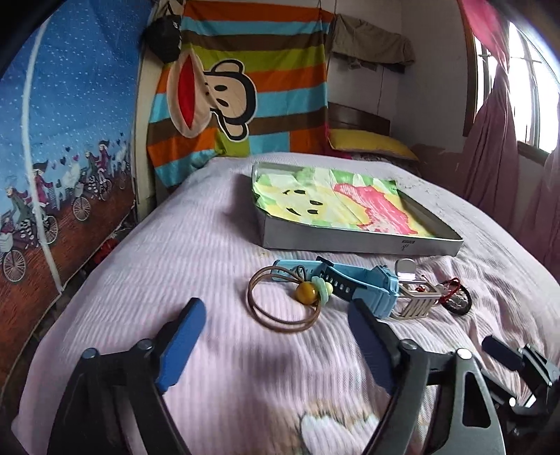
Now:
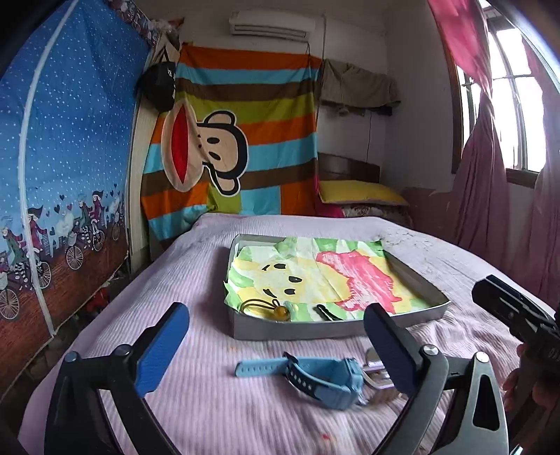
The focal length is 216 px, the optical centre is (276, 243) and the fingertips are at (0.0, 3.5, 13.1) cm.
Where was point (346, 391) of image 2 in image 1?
[385, 292]
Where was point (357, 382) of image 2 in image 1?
[395, 285]
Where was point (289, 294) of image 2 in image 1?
[313, 213]
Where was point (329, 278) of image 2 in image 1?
[347, 204]
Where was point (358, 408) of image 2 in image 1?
[393, 319]
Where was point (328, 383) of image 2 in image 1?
[367, 284]
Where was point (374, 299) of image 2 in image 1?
[392, 228]
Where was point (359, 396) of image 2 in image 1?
[395, 303]
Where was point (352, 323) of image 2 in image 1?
[378, 237]
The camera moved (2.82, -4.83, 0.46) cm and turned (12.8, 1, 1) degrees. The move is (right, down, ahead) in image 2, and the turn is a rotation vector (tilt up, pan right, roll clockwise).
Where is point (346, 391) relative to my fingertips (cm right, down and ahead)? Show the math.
In image 1: (385, 292)
Lens distortion: too large to triangulate
Depth ≈ 13.7 cm
Right of the camera ≈ 5.6 cm
Down from the camera ≈ 11.8 cm
Offset = (right, down, depth) - fingertips = (5.6, 11.8, 13.7) - (0.0, 3.5, 13.1) = (5.6, 8.3, 0.6) cm
Between the fingers? no
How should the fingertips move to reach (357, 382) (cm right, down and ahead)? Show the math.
In image 1: (395, 285)
Lens distortion: too large to triangulate
Depth ≈ 14.3 cm
Right of the camera ≈ 6.7 cm
Down from the camera ≈ 11.4 cm
Offset = (right, down, depth) - fingertips = (6.7, 11.4, 14.3) - (0.0, 3.5, 13.1) = (6.7, 7.9, 1.2) cm
Between the fingers? no
